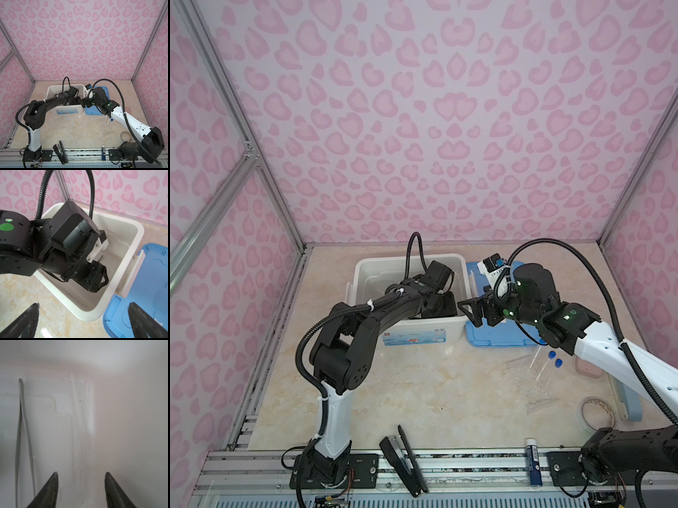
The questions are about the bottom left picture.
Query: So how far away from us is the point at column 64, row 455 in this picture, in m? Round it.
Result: 0.13
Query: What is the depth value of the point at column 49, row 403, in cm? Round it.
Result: 11
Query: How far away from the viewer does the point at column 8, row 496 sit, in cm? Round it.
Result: 11
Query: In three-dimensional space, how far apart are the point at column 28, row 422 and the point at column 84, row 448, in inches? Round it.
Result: 3
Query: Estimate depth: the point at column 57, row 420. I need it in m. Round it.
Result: 0.12
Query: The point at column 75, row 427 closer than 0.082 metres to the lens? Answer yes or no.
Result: no
